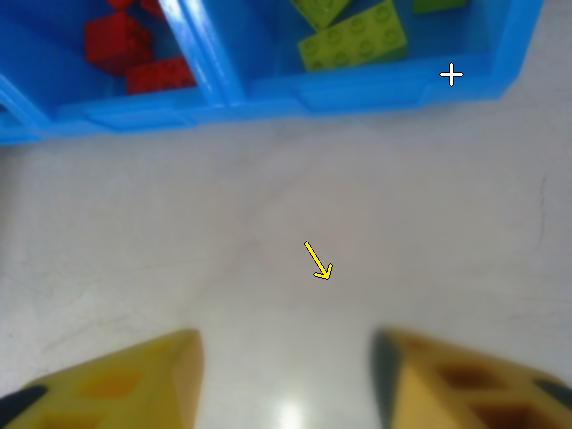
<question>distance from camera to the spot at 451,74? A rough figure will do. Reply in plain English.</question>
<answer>I'd say 0.17 m.</answer>
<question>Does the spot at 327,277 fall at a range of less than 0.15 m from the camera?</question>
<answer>no</answer>
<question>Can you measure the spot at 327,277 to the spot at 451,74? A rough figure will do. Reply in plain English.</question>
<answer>They're about 0.14 m apart.</answer>
